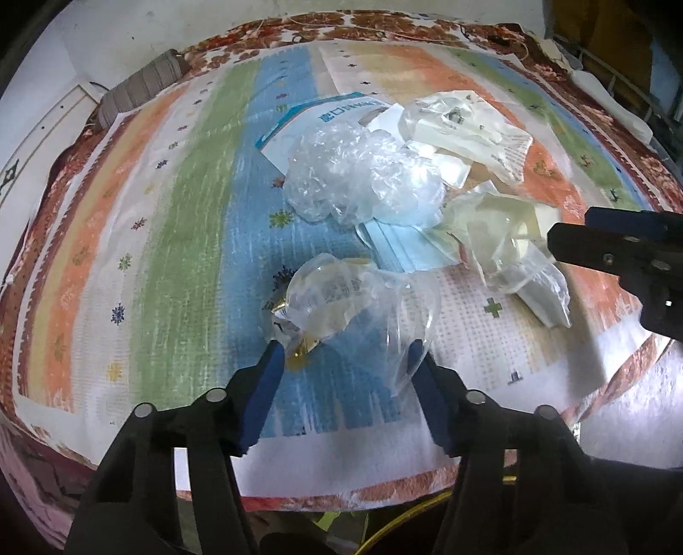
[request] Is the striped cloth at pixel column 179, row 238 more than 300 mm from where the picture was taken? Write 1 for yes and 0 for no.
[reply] 0
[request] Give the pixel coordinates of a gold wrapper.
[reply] column 305, row 346
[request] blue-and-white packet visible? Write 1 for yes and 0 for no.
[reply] 1
